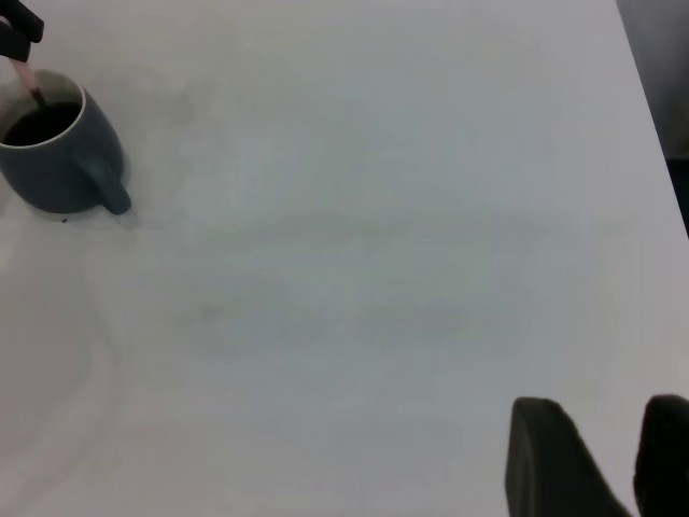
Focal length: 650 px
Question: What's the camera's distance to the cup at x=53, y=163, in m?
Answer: 0.501 m.

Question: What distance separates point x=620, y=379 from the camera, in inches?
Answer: 19.4 in.

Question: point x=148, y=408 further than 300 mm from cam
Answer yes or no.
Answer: Yes.

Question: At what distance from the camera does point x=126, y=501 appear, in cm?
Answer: 44.4 cm.

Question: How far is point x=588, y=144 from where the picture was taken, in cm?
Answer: 60.4 cm.

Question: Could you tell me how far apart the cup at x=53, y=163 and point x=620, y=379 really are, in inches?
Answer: 18.0 in.

